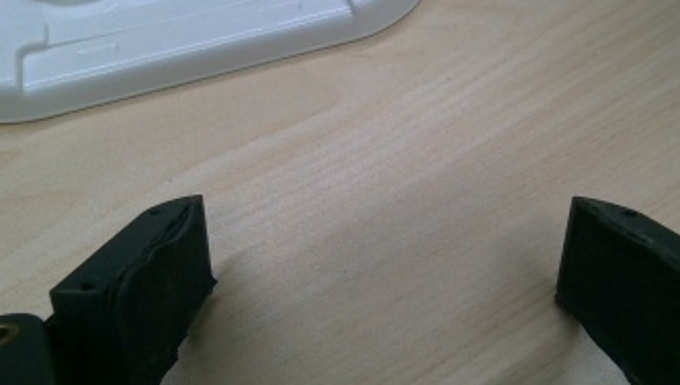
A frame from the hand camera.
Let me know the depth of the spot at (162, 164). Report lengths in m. 0.120 meters
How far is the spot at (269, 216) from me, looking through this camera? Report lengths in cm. 11.2 centimeters
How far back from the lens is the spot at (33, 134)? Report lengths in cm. 12.6 centimeters
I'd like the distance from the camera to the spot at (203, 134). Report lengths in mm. 125 millimeters
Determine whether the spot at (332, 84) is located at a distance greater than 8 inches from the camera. nope
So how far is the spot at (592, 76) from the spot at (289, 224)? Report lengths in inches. 4.0 inches
